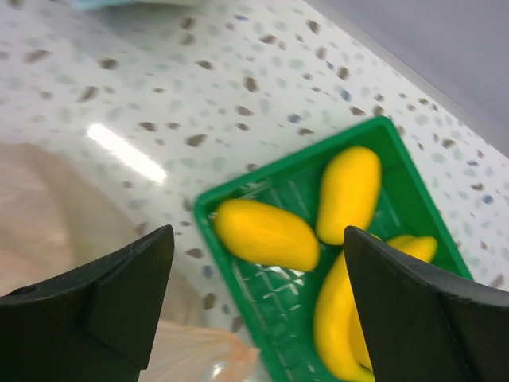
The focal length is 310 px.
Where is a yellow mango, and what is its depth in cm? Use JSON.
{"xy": [266, 235], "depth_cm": 31.5}
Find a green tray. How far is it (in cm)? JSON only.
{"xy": [274, 298], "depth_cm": 36.3}
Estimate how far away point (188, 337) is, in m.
0.237
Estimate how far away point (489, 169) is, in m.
0.439
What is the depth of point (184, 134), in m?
0.376
